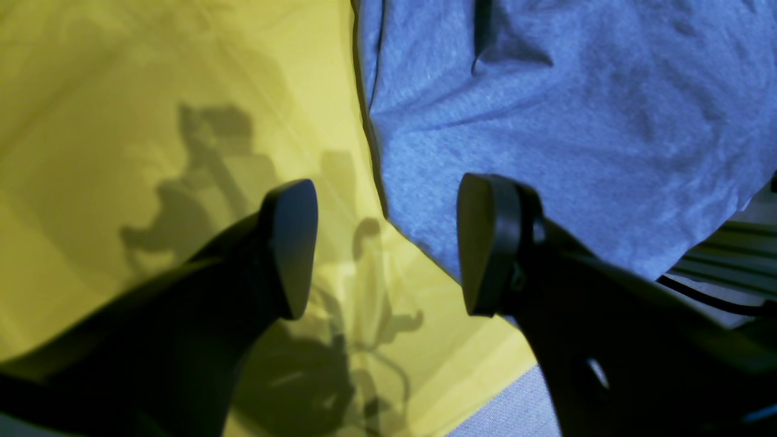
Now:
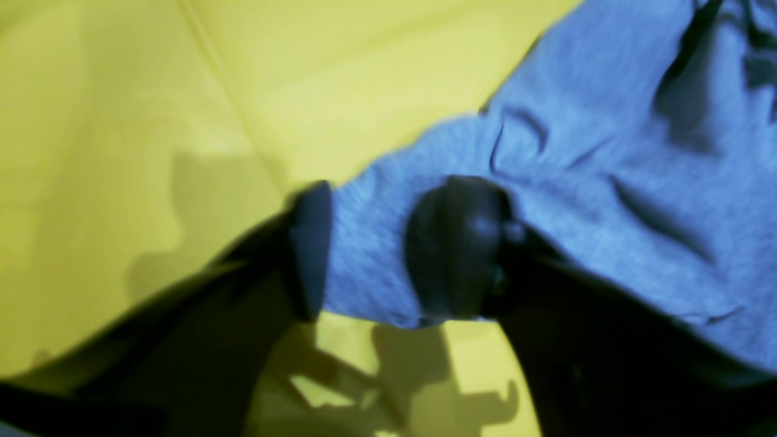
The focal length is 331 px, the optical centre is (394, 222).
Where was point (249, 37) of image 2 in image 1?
out of view
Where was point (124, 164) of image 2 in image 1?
out of view
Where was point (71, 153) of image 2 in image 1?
out of view
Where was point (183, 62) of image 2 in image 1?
out of view
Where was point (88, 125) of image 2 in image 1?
out of view
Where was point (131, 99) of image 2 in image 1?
out of view
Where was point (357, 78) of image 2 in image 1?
out of view
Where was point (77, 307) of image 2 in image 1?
out of view
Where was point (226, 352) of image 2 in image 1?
on the gripper
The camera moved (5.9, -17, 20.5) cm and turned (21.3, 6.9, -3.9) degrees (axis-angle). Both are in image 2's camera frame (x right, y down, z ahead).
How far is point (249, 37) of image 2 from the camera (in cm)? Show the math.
Same point in image 1: out of view, so can't triangulate
Depth: about 15.5 cm
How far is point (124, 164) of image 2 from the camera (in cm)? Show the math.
Same point in image 1: out of view, so can't triangulate
Depth: about 12.9 cm
